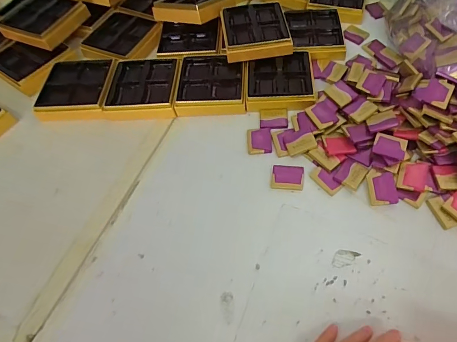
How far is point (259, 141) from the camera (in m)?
0.464
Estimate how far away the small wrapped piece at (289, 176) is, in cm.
43.5
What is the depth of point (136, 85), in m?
0.498
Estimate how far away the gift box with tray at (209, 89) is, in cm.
51.1
